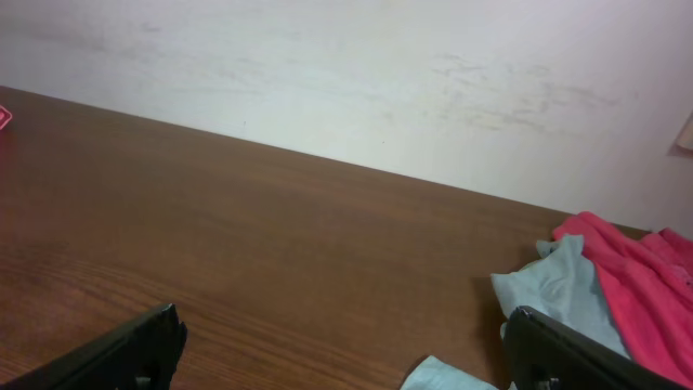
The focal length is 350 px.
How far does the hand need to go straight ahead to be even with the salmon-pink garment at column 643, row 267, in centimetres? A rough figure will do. Around 24 cm.
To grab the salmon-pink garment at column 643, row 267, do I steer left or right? Right.
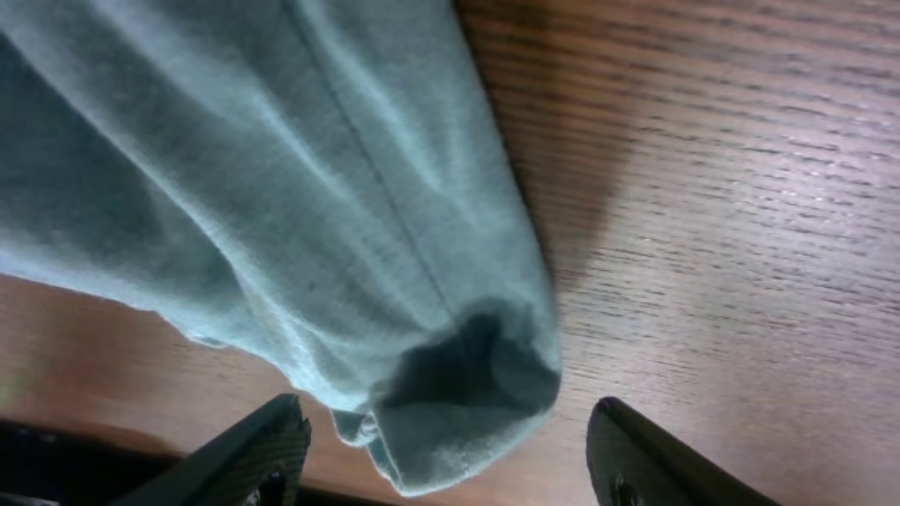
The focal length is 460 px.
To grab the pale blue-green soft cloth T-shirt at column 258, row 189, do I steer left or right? Left.
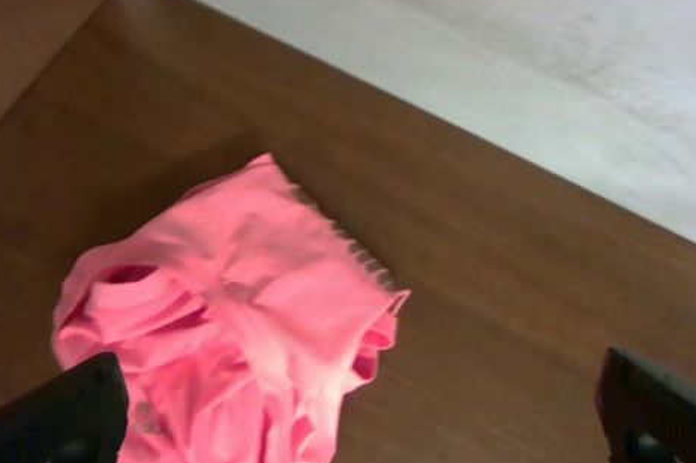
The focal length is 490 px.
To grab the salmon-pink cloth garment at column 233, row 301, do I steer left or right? Left.
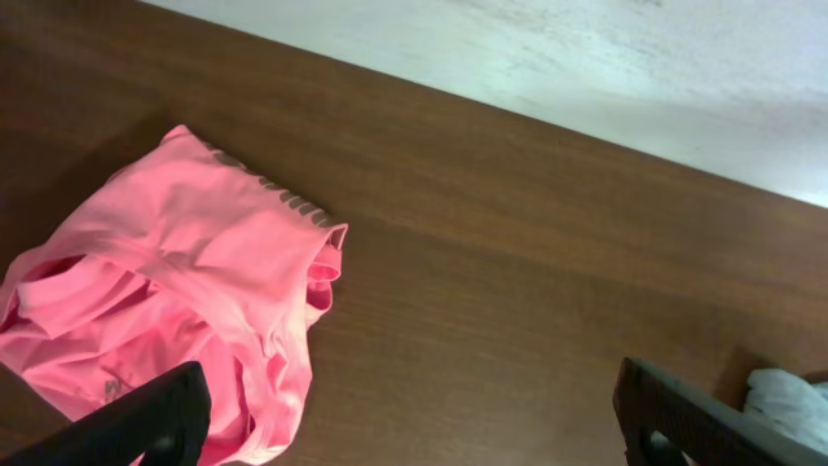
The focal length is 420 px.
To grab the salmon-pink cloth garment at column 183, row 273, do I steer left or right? Left.
